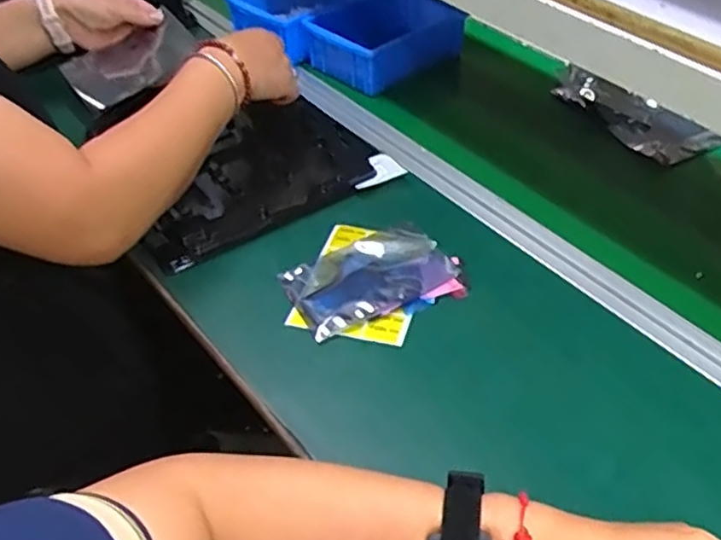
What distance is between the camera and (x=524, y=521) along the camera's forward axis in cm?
35.1

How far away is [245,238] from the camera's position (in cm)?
65.2

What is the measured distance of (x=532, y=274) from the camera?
22.93 inches

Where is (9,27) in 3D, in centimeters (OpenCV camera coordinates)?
(-37.9, -26.2, 78.4)

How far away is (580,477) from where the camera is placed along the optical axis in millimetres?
463

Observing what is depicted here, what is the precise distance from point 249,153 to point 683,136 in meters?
0.51

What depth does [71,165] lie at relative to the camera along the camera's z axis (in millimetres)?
531

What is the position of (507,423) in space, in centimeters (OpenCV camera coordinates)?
(11.3, 11.8, 49.9)

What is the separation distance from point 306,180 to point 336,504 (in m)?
0.41

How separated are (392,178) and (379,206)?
0.04m

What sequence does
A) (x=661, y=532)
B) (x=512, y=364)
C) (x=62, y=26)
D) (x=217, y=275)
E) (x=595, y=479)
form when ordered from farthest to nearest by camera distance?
(x=62, y=26)
(x=217, y=275)
(x=512, y=364)
(x=595, y=479)
(x=661, y=532)

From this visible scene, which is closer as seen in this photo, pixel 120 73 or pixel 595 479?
pixel 595 479

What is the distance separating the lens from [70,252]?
0.57 metres

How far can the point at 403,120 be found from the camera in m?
0.87

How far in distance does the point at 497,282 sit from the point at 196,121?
304mm

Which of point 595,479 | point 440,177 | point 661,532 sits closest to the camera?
point 661,532

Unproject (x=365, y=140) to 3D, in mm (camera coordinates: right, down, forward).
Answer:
(8, -142, 754)

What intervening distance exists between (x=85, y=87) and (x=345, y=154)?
323 millimetres

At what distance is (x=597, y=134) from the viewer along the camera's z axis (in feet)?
2.67

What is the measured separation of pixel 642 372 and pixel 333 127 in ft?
1.43

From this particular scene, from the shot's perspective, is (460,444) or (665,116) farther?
(665,116)

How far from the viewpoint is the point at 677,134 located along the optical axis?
79.2 centimetres

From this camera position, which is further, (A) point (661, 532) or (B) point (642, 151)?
(B) point (642, 151)
